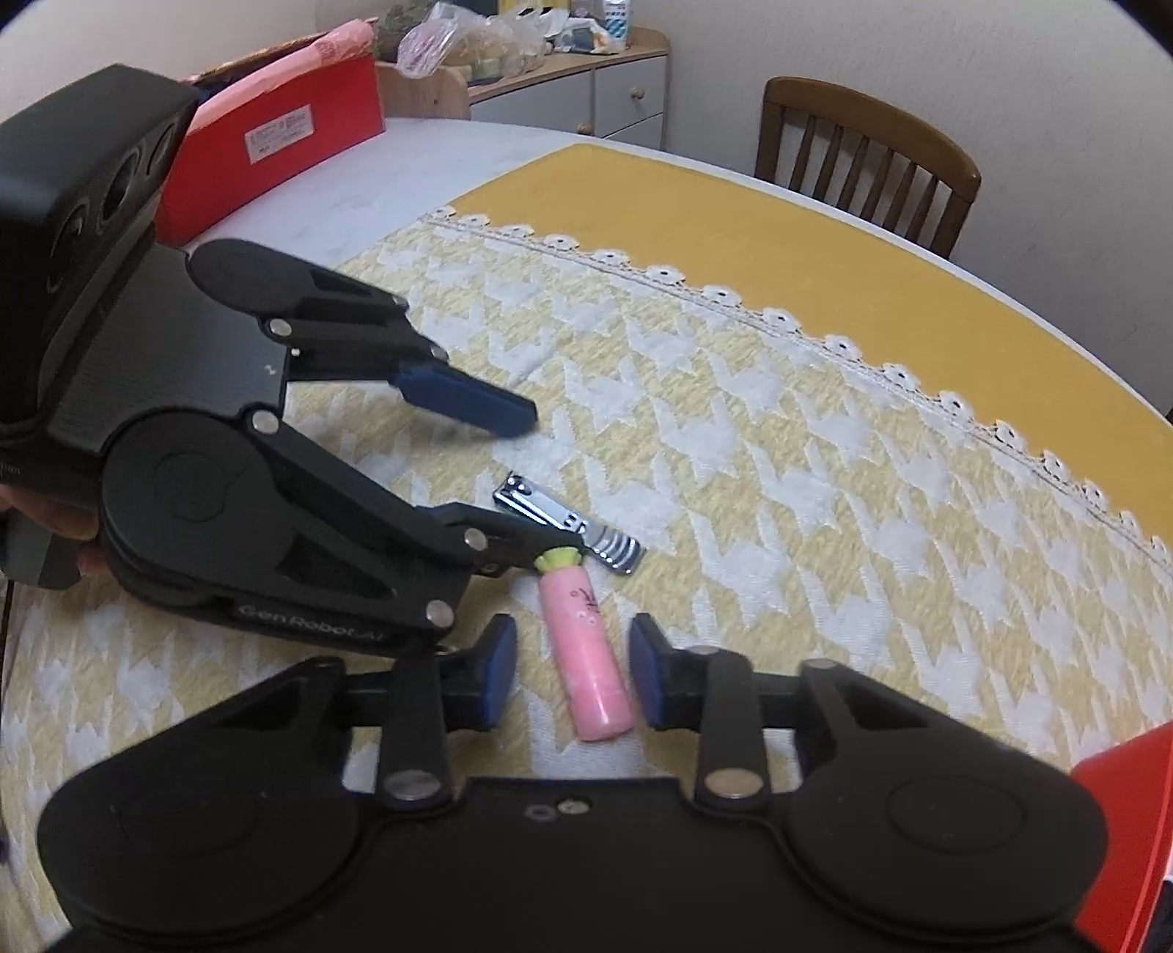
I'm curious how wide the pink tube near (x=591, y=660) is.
About 1.7 centimeters.

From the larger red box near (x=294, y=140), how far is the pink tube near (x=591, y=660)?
About 57.0 centimeters.

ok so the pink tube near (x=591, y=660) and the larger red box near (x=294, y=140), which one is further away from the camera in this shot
The larger red box.

